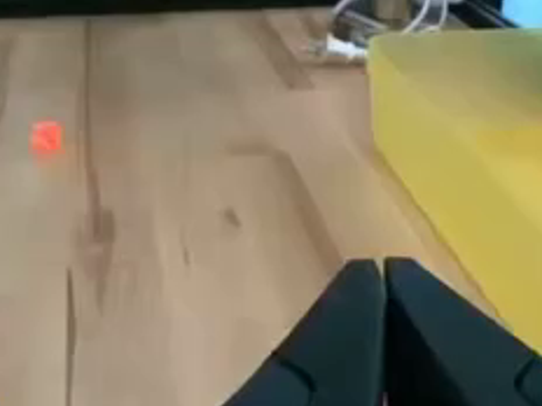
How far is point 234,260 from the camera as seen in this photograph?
37.8 centimetres

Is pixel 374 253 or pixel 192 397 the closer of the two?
pixel 192 397

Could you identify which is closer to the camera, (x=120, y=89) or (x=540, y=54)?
(x=540, y=54)

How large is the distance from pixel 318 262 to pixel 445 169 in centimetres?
7.8

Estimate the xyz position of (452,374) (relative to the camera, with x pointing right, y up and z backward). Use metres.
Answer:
(0.017, -0.016, -0.071)

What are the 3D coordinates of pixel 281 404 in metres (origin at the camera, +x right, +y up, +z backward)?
(0.001, -0.017, -0.067)

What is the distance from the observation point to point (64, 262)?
37.5cm

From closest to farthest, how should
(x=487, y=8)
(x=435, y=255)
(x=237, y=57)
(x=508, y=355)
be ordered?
1. (x=508, y=355)
2. (x=435, y=255)
3. (x=237, y=57)
4. (x=487, y=8)

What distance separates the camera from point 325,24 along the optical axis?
27.79 inches

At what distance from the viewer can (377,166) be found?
462 millimetres

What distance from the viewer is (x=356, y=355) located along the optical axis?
7.6 cm

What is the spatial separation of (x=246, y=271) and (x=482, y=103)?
229 millimetres

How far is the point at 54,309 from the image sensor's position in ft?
1.14

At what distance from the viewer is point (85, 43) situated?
644 millimetres

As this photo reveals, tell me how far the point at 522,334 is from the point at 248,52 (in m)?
0.38

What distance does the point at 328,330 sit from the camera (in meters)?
0.08

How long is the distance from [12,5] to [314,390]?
2.289 feet

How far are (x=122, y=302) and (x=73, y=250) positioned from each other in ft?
0.16

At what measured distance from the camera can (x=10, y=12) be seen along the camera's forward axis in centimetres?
69.8

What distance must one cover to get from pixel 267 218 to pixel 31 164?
0.15 metres

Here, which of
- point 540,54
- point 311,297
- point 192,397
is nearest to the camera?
point 192,397

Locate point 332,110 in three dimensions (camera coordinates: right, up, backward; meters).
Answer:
(0.044, 0.065, -0.534)

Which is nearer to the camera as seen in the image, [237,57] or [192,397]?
[192,397]
